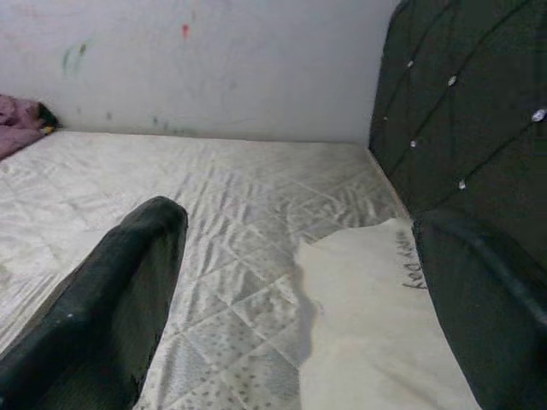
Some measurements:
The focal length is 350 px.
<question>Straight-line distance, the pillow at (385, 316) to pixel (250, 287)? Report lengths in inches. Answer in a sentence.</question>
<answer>It comes to 12.7in.</answer>
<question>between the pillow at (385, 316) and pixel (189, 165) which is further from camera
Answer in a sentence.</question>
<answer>It would be pixel (189, 165).</answer>
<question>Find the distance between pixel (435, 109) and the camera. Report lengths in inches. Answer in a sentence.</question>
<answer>Its depth is about 31.2in.</answer>
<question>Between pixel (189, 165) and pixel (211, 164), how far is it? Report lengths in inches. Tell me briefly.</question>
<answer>Estimated: 2.8in.</answer>
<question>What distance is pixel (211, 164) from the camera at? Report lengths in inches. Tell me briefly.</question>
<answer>Approximately 45.5in.</answer>
